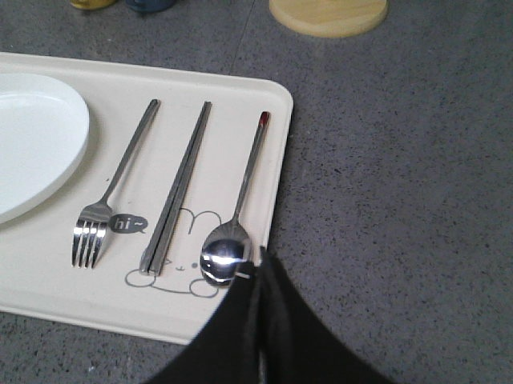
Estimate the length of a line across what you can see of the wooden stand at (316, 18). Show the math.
Physical span ~ 12.9 cm
Endpoints: (276, 18), (383, 18)
Apparent span = 383 - 276 = 107 px
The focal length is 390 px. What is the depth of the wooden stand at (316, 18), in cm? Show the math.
Distance = focal length * physical span / apparent span = 390 * 12.9 / 107 = 47.0 cm
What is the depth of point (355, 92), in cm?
40.6
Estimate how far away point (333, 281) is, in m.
0.278
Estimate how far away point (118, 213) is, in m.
0.316
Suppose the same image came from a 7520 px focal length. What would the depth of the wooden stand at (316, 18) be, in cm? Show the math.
Distance = focal length * physical span / apparent span = 7520 * 12.9 / 107 = 906.6 cm
